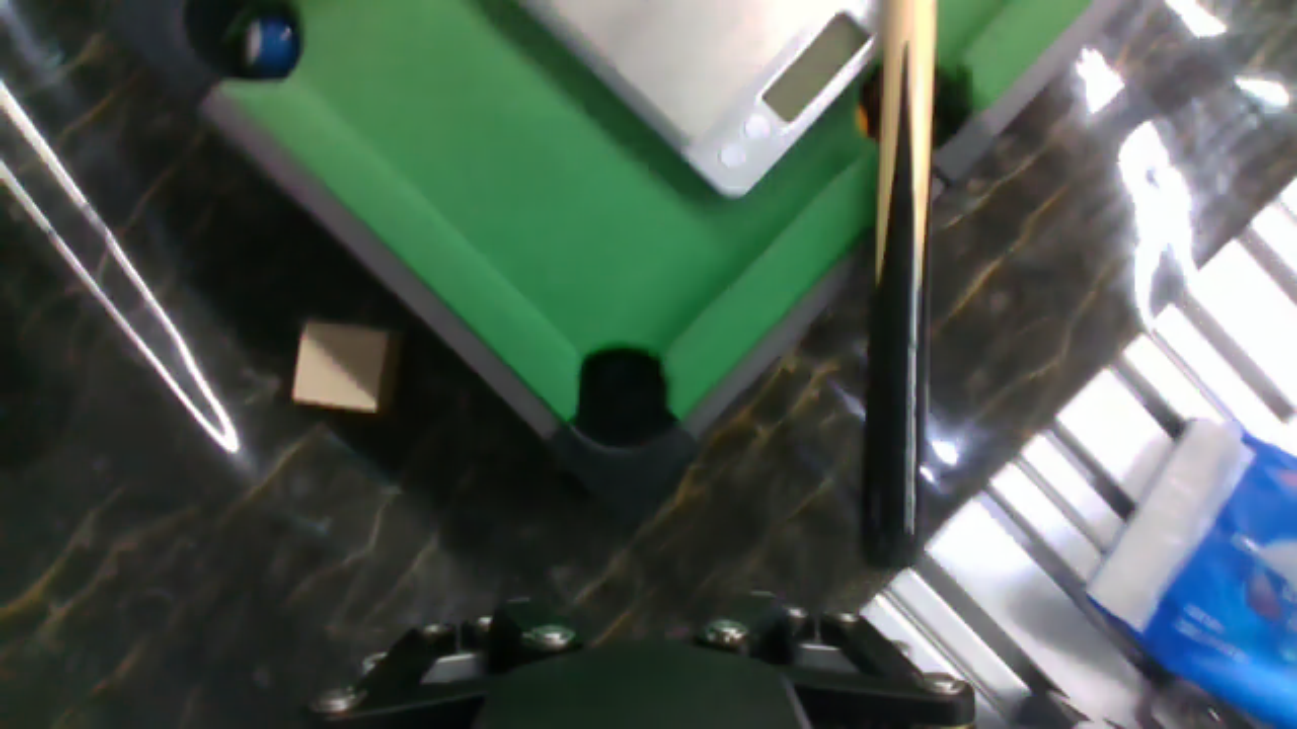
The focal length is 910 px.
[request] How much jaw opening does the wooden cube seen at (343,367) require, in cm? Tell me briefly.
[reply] Maybe 3 centimetres.
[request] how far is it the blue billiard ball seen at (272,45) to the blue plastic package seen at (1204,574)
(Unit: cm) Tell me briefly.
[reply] Roughly 39 centimetres in a straight line.
